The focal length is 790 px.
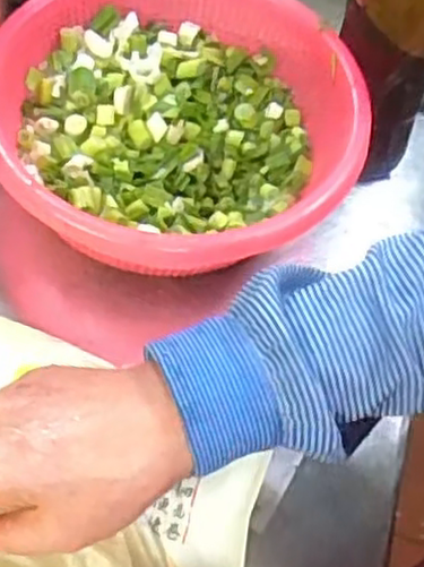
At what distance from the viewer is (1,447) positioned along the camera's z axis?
11.27 inches

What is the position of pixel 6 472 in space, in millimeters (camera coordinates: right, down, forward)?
(-76, 71, 283)

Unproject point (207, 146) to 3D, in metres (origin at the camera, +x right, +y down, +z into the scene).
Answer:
(-0.004, -0.081, 0.482)

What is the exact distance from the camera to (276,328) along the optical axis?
0.308 m

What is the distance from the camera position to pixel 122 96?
1.572ft

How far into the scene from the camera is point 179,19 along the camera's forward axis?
0.507 metres

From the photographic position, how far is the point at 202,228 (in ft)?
1.490

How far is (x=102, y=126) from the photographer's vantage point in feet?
1.544

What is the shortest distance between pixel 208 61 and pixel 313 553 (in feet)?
0.968

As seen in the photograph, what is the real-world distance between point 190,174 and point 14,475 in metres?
0.242

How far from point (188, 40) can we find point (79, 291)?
0.178 meters

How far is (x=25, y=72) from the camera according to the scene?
47.5 centimetres

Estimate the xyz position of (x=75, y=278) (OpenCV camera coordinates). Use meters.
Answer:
(-0.080, -0.003, 0.453)

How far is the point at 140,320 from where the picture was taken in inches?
17.64

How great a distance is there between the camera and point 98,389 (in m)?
0.302
